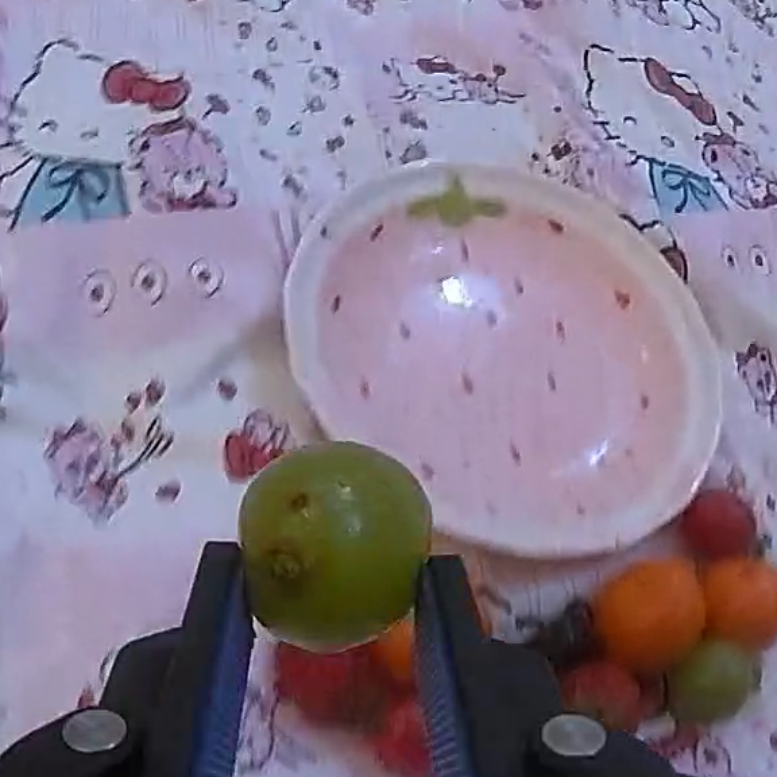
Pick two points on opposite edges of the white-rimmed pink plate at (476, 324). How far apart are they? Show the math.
Actual size ≈ 19.8 cm
Edge pixels: (336, 204), (682, 507)
Size in the image = √((682 - 336)² + (507 - 204)²) = 460 px
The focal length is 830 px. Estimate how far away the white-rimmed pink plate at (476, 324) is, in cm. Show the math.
Depth = focal length × actual size / size in the image = 830 × 19.8 / 460 = 35.7 cm
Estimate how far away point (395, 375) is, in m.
0.350
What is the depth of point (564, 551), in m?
0.291
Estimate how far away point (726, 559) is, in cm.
30.7
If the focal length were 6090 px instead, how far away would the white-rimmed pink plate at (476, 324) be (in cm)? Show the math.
Depth = focal length × actual size / size in the image = 6090 × 19.8 / 460 = 262.1 cm
